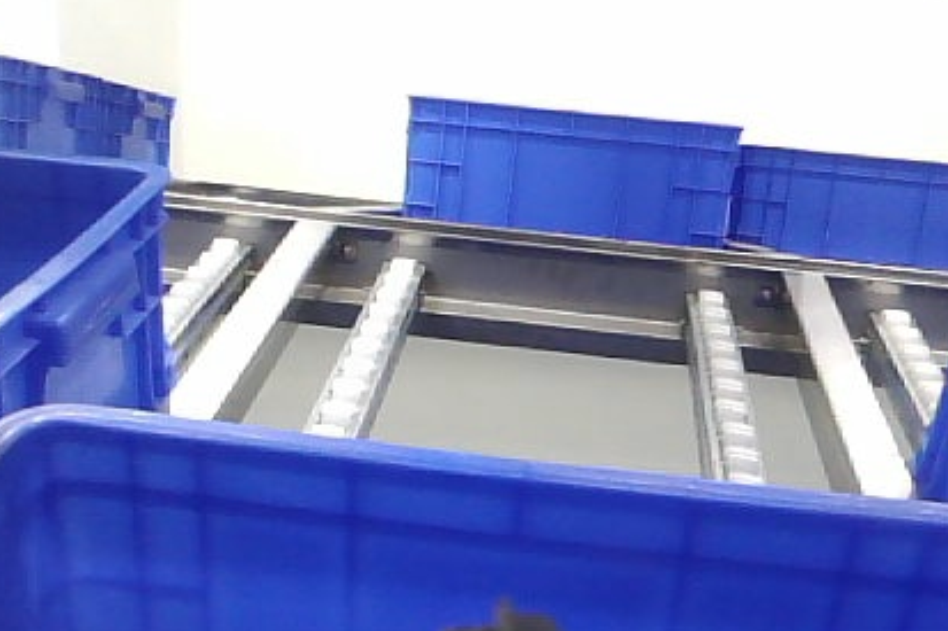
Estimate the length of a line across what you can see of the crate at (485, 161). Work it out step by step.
Actual span: about 39.3 cm
Opposite edges: (408, 156), (730, 188)
Apparent span = sqrt((730 - 408)^2 + (188 - 156)^2) = 324 px
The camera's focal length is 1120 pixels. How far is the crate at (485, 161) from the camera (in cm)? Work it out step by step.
Depth = focal length * actual span / apparent span = 1120 * 39.3 / 324 = 135.9 cm
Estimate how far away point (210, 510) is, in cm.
46.7
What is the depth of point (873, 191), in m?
1.617
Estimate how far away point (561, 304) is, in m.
1.076
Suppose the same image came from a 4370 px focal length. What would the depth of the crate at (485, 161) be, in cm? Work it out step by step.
Depth = focal length * actual span / apparent span = 4370 * 39.3 / 324 = 530.1 cm
